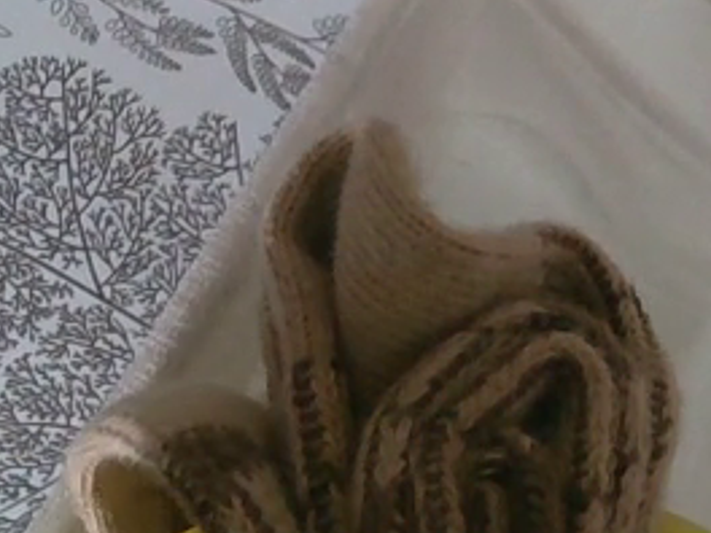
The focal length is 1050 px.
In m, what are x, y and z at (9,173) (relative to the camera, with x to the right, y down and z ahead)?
(-0.070, -0.019, 0.218)

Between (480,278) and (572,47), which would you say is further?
(572,47)

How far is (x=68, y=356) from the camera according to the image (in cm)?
21.5

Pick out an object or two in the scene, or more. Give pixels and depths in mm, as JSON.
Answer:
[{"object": "rolled tan-and-brown argyle sock", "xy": [453, 458], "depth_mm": 69}]

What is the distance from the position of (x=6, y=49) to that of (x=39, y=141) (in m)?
0.021

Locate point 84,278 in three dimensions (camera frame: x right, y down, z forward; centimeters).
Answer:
(-5.4, 0.2, 21.7)

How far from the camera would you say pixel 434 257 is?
7.5 centimetres

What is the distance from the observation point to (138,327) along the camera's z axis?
217mm

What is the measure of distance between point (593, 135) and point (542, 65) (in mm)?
19

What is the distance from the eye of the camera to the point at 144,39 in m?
0.223

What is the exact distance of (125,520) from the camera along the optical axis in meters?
0.096

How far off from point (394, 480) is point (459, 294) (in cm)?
1.4

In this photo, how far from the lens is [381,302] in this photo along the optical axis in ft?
0.247

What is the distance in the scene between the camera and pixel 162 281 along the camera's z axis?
0.716 ft

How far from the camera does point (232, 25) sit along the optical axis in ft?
0.739

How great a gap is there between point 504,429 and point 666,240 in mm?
162

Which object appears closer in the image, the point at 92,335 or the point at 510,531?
the point at 510,531
